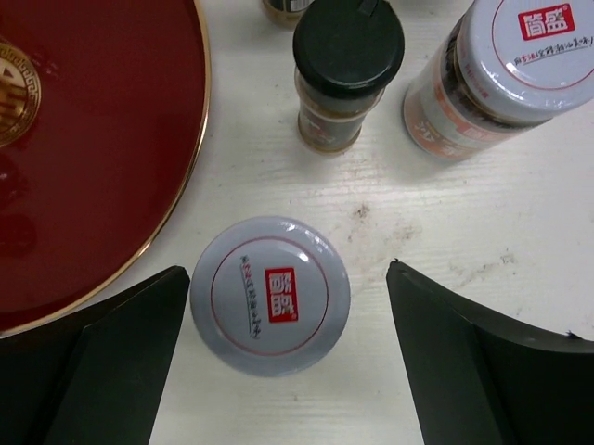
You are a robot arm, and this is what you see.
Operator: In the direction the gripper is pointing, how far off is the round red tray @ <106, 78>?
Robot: approx. 141 millimetres
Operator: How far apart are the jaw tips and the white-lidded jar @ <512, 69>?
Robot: approx. 121 millimetres
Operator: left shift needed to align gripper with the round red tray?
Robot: yes
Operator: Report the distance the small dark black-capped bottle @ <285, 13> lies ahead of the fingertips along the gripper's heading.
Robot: approx. 163 millimetres
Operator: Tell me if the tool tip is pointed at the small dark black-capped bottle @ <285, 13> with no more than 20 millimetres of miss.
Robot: no
